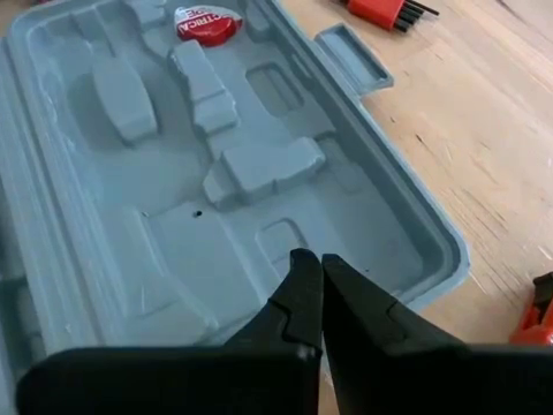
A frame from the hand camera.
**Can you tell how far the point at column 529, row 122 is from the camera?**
18.8cm.

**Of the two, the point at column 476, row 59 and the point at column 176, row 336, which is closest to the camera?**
The point at column 176, row 336.

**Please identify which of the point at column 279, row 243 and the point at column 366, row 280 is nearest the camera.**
The point at column 366, row 280.

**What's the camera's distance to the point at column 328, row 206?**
15.8cm.

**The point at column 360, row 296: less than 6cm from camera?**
Nope.

